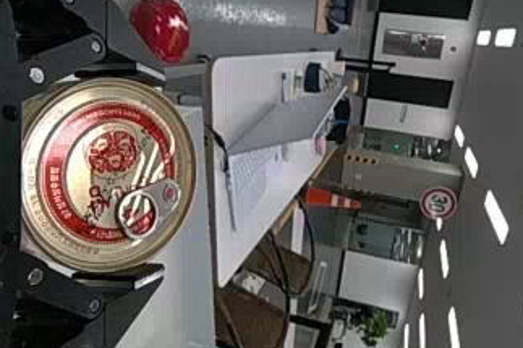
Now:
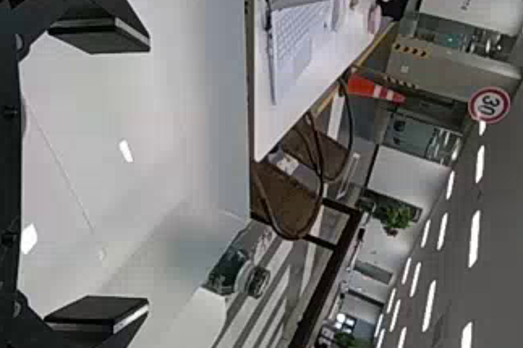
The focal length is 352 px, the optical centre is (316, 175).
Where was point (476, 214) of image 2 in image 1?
[451, 311]
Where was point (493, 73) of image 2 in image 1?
[437, 173]
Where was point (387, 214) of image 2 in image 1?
[363, 323]
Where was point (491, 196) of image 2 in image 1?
[461, 289]
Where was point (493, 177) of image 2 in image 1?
[459, 270]
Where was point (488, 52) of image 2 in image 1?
[430, 155]
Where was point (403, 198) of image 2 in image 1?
[378, 303]
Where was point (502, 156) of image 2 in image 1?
[462, 248]
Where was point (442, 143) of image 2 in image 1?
[406, 241]
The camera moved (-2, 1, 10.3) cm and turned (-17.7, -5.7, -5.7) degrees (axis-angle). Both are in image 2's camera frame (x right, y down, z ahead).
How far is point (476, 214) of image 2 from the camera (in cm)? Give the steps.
Match in image 1: (451, 311)
Lens distortion: small
With the camera's turn undone = (451, 311) rotated by (17.7, 5.7, 5.7) degrees = (473, 213)
Shift in x = 473 − 476 = -3 px, too small to triangulate
Estimated depth ≈ 595.1 cm
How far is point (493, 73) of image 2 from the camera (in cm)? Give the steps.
Match in image 1: (437, 173)
Lens distortion: small
With the camera's turn undone = (437, 173) rotated by (17.7, 5.7, 5.7) degrees = (490, 73)
Shift in x = 490 − 493 = -3 px, too small to triangulate
Estimated depth ≈ 650.4 cm
